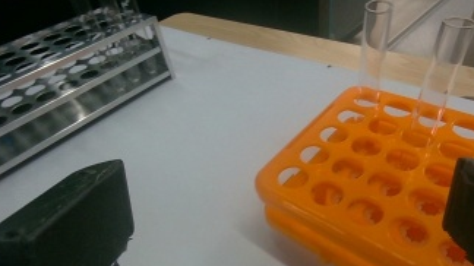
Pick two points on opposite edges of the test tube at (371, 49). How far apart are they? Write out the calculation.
Physical span ≈ 1.4 cm
Edge pixels: (361, 48), (384, 52)
Apparent span = √((384 − 361)² + (52 − 48)²) = 23 px
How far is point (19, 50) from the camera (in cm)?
31.2
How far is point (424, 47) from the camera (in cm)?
176.9
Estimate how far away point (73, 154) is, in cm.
30.5
